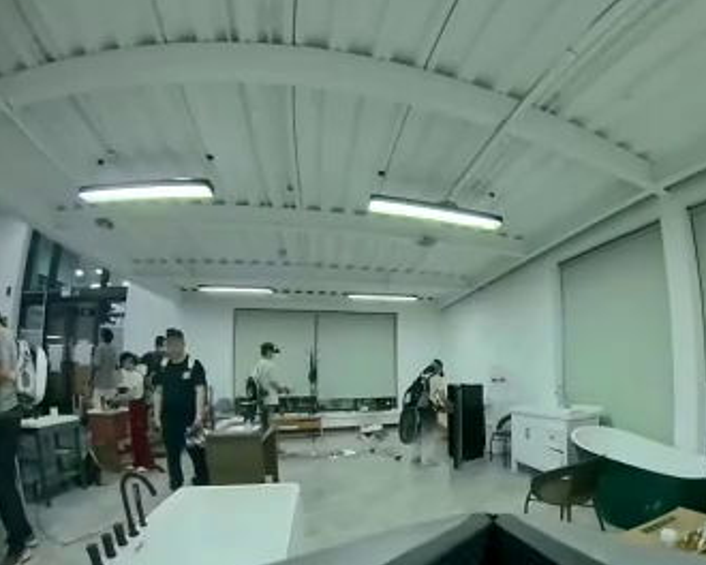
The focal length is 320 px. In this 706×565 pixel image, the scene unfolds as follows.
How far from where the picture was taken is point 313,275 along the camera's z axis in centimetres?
527.8

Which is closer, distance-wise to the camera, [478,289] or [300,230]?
[300,230]

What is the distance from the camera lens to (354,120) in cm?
222.1

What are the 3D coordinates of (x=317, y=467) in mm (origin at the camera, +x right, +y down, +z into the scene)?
(-589, 2327, 3903)

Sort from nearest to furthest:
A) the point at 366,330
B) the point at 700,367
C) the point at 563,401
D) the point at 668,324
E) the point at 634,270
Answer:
the point at 700,367, the point at 668,324, the point at 634,270, the point at 563,401, the point at 366,330

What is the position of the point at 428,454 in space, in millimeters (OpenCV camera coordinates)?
(856, 2203, 3691)

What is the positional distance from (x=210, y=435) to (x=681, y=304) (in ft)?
12.546

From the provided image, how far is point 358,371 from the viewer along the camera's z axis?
17.553 feet

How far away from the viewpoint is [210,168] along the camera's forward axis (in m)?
2.863

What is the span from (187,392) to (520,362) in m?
3.779

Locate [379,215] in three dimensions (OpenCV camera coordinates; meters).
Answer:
(0.263, -0.717, 3.522)

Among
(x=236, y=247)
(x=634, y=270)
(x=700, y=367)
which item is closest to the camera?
(x=700, y=367)

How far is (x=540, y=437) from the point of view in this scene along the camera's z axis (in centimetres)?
248.2

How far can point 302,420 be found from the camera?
5.478m

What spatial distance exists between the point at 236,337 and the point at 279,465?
2319 mm

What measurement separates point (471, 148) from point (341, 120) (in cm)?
94.8

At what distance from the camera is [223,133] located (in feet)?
7.973

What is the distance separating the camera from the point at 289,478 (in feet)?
11.564

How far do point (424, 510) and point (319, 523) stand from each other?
0.879 meters

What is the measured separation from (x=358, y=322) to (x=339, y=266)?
3.218ft

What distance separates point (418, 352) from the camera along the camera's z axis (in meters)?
5.154

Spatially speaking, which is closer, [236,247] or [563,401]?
[563,401]

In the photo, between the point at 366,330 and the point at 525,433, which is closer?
the point at 525,433
